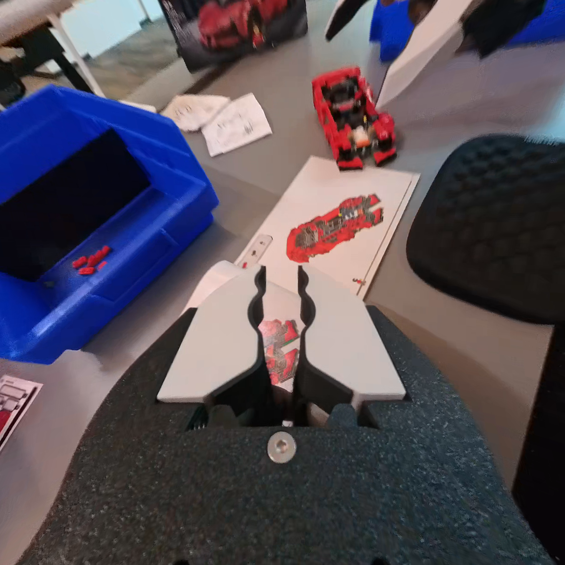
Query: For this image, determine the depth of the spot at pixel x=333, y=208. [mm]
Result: I'd estimate 249 mm.
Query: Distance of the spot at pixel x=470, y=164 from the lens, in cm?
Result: I'd say 21.7 cm.
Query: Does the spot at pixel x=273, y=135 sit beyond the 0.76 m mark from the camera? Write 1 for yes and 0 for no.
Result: 0
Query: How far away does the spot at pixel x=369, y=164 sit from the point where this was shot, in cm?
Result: The depth is 26.9 cm.
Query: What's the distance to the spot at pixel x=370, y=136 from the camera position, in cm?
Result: Roughly 27.1 cm.
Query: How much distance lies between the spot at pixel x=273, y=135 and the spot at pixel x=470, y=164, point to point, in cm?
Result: Around 24.2 cm.
